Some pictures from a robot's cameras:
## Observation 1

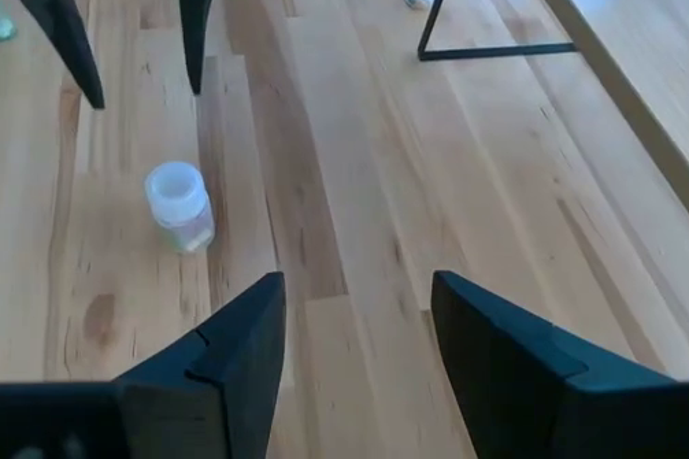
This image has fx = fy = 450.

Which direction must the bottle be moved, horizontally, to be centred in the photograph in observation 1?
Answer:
right
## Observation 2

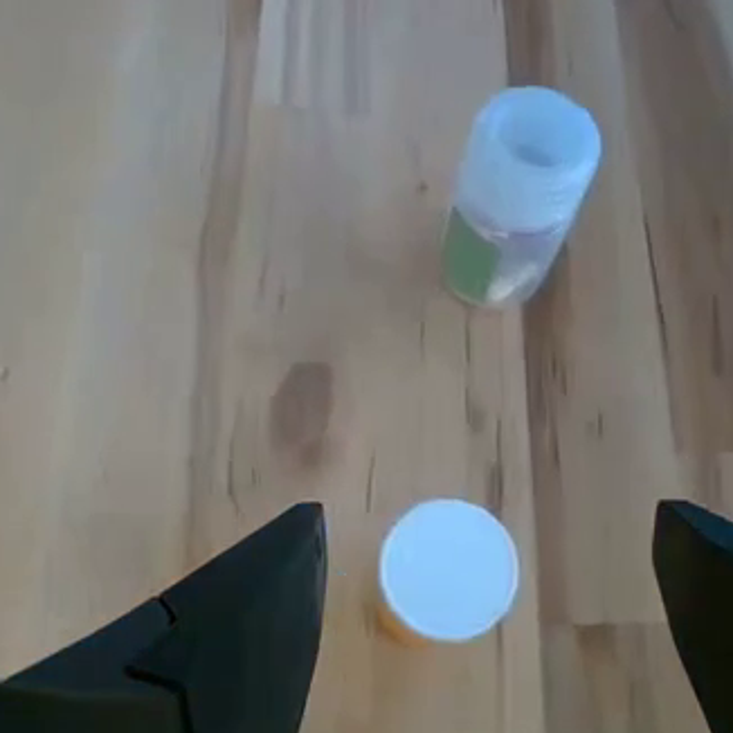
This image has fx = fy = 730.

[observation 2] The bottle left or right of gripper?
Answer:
right
